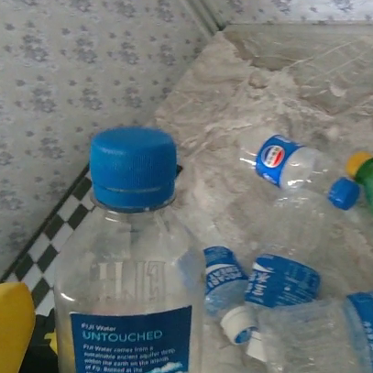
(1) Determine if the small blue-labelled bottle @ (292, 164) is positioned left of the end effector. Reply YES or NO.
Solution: NO
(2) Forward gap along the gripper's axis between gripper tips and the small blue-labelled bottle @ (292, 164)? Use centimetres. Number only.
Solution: 28.0
